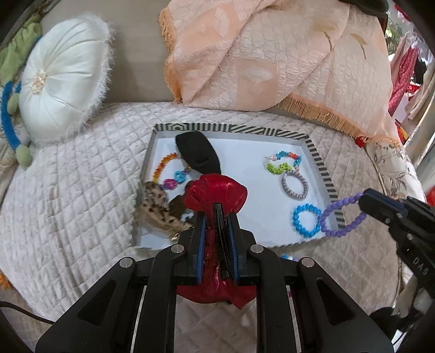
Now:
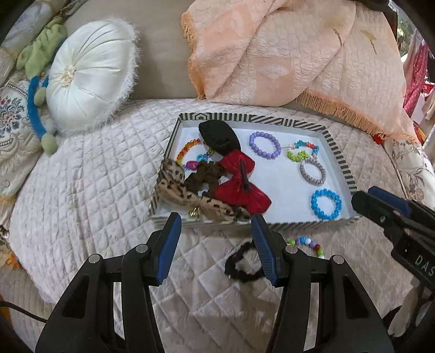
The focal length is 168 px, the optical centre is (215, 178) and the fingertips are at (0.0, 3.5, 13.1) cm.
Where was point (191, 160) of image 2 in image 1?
[169, 178]
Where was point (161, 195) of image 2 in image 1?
[141, 218]
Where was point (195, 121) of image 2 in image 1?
[171, 132]
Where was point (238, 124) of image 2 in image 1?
[217, 134]
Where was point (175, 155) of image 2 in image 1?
[152, 172]
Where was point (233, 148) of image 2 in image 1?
[212, 167]
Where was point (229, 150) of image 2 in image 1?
[208, 169]
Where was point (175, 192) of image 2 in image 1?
[157, 216]
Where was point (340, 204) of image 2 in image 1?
[322, 217]
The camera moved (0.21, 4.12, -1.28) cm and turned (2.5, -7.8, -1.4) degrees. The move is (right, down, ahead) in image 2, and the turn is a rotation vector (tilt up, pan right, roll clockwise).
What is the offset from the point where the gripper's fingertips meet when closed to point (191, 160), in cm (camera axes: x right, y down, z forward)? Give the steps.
In image 1: (169, 178)
Lens distortion: small
With the camera's turn undone = (169, 178) rotated by (-2.5, 7.8, 1.4) degrees = (193, 184)
Disparity in y = 184 - 160 = 24 px
Pixels from centre = 184 - 178 = 6 px
Depth = (focal length * move down - pixels from centre * move ahead) / disparity = (168 * 4.12 - 6 * (-1.28)) / 24 = (692.16 - (-7.68)) / 24 = 699.84 / 24 = 29.2 cm
Right of the camera = (x - centre x) * depth / focal length = (191 - 215) * 29.2 / 168 = -4.2 cm
Down from the camera = (y - centre y) * depth / focal length = (160 - 178) * 29.2 / 168 = -3.1 cm
Offset = (right, down, depth) - fingertips = (-4.2, -3.1, 29.2) - (0.0, 3.5, 13.1) = (-4.2, -6.6, 16.1) cm
Would closing now pinch that exact spot? no
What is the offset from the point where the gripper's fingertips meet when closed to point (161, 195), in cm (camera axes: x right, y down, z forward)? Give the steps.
In image 1: (141, 218)
Lens distortion: too large to triangulate
Depth by eye ≈ 22.2 cm
Right of the camera ≈ -7.4 cm
Down from the camera ≈ 2.4 cm
Offset = (right, down, depth) - fingertips = (-7.4, 2.4, 22.2) - (0.0, 3.5, 13.1) = (-7.4, -1.1, 9.1) cm
Would closing now pinch that exact spot? no
